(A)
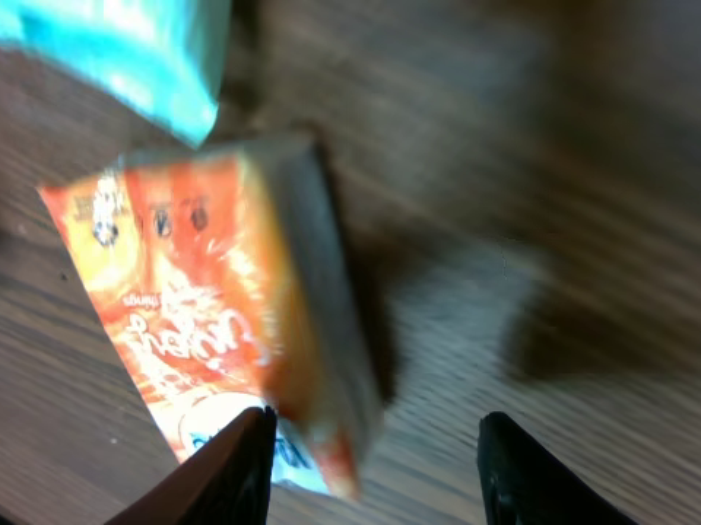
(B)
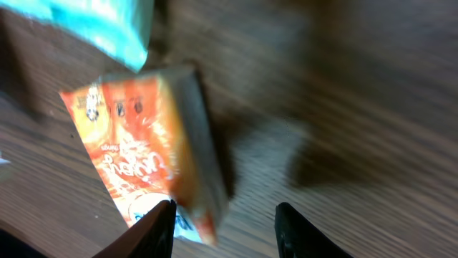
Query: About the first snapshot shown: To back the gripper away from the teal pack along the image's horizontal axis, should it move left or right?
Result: Right
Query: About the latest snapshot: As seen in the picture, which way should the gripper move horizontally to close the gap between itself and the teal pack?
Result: Left
